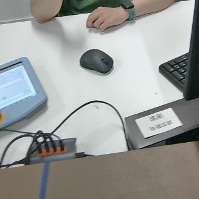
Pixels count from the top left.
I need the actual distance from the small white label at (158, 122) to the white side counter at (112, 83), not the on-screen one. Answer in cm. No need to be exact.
Just about 23 cm.
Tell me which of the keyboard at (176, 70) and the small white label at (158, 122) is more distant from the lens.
the keyboard
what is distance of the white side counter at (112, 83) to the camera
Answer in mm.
About 760 mm.
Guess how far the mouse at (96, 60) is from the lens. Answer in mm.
798 mm.
